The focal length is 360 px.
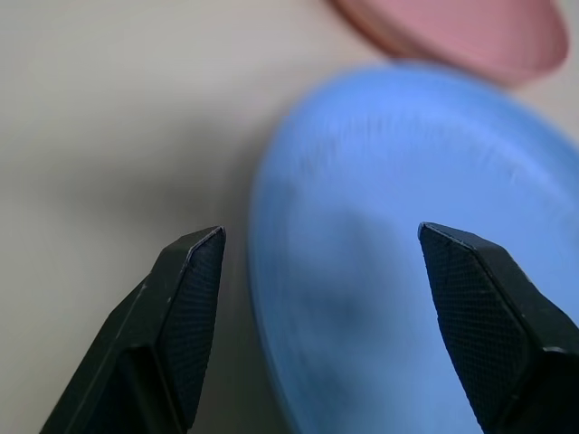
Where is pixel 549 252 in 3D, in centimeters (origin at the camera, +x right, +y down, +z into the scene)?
(12.9, 1.7, 17.3)

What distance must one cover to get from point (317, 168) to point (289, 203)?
0.071ft

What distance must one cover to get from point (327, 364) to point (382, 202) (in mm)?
73

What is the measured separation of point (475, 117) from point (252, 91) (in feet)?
0.403

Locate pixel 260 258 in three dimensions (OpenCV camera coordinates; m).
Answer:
(-0.008, 0.013, 0.115)

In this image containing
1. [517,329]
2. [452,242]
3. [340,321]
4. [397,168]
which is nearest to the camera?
[517,329]

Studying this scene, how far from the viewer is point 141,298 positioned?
0.066 metres

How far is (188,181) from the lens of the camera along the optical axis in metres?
0.128

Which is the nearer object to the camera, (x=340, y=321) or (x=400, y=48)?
(x=340, y=321)

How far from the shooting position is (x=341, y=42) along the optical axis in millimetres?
204

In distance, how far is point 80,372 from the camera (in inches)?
2.26

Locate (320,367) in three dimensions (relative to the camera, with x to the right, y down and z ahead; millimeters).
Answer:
(10, 44, 104)

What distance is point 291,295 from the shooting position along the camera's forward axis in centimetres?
11.4

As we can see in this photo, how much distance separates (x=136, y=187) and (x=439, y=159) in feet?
0.458

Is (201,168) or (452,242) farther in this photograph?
(201,168)

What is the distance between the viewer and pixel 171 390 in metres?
0.063

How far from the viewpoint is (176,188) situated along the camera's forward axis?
0.413 feet

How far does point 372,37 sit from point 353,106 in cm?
8.2

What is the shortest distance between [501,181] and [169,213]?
0.549 feet

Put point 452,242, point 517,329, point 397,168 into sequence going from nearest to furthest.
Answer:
point 517,329, point 452,242, point 397,168

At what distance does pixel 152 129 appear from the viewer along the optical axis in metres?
0.136

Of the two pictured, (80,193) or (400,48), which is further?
(400,48)

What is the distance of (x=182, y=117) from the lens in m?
0.142
